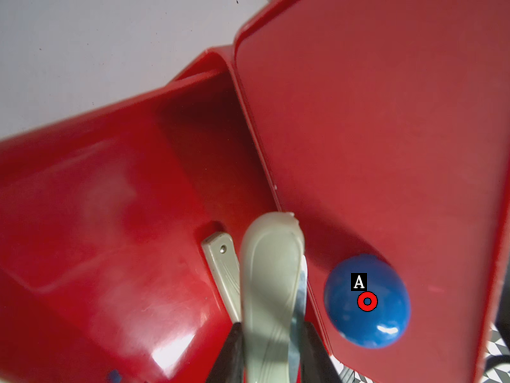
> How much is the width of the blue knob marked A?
approximately 1.2 inches
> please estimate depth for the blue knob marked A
approximately 3.2 inches
